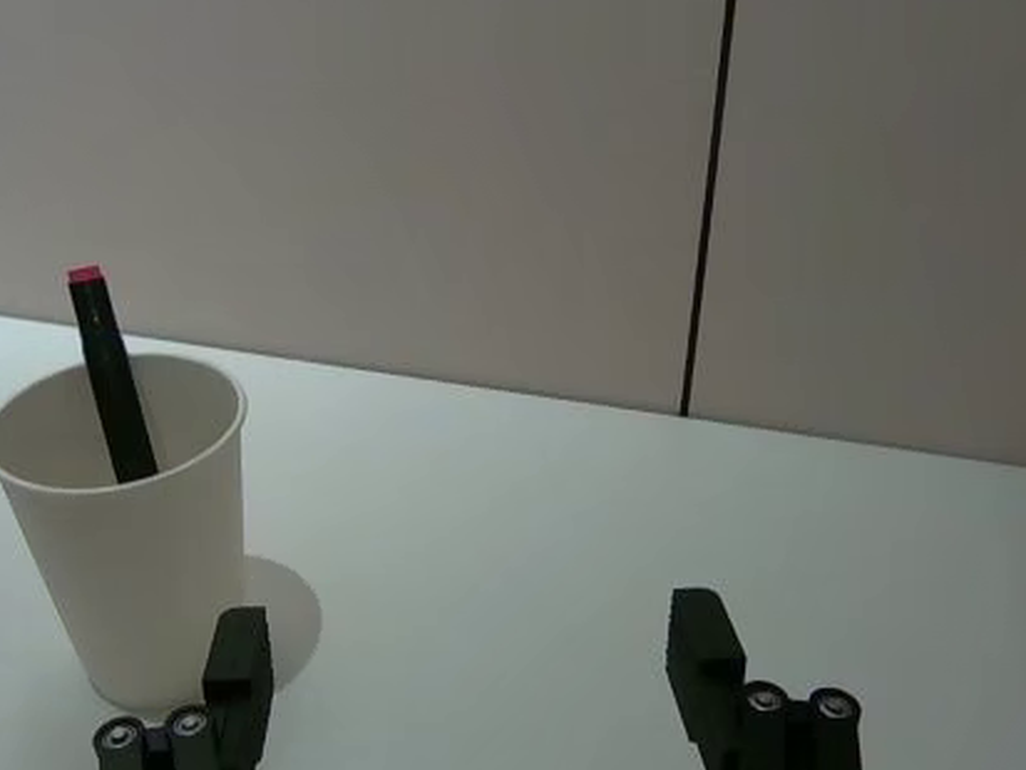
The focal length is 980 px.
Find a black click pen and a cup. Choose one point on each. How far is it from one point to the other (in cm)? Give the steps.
Black click pen: pixel (110, 376), depth ≈ 35.5 cm
Cup: pixel (137, 557), depth ≈ 31.7 cm
Gap across the image ≈ 6.2 cm
Depth gap = 35.5 - 31.7 = 3.8 cm
Distance = √(gap across the image² + depth gap²) = √(6.2² + 3.8²) = 7.3 cm
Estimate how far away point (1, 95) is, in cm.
55.8
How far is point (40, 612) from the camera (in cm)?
41.4
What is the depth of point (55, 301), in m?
0.625
